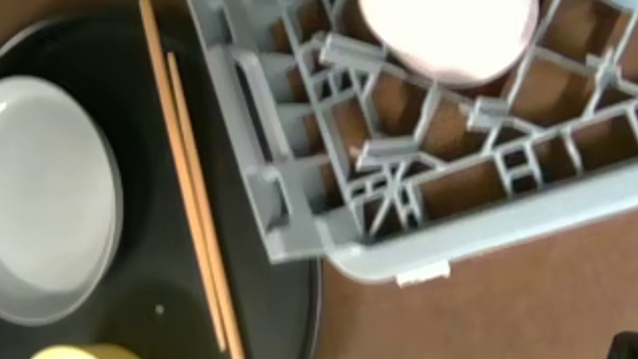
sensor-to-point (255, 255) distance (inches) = 17
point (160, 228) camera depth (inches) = 18
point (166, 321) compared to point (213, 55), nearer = point (213, 55)
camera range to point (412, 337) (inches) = 16
